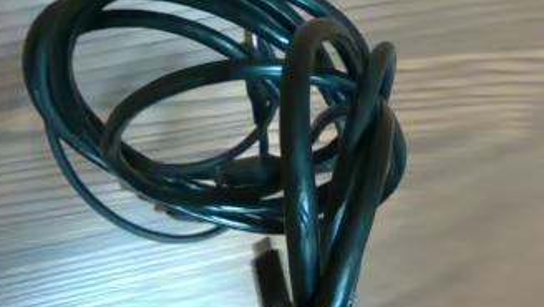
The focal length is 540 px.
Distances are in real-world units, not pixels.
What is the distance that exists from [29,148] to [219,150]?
0.100 m

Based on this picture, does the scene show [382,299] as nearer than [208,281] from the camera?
No

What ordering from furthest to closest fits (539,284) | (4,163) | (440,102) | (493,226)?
(539,284)
(493,226)
(440,102)
(4,163)

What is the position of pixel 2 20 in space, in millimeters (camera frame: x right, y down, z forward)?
(-130, -65, 272)

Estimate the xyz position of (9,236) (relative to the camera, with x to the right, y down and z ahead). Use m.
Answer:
(-0.135, 0.043, 0.293)

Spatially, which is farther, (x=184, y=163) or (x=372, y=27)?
(x=372, y=27)

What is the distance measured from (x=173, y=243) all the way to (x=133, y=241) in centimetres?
2.3

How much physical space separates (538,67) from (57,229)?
0.351m

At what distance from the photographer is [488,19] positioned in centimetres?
37.2

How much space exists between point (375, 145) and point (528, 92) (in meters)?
0.352

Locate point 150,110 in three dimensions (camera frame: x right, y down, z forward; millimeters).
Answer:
(-66, -24, 305)

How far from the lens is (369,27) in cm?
34.1

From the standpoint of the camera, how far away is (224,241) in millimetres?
336

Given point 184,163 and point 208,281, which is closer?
point 184,163

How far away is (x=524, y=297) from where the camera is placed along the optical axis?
44.0 cm

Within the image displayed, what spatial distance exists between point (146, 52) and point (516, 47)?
0.875 ft

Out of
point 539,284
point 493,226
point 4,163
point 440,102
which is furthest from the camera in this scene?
point 539,284

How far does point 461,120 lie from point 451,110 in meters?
0.012

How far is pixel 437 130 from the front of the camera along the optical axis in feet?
1.230

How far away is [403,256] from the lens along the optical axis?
0.386 meters

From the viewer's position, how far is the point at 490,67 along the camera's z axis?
381 millimetres

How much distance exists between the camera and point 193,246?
32.9cm

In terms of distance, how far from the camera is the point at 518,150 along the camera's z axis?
0.405 metres
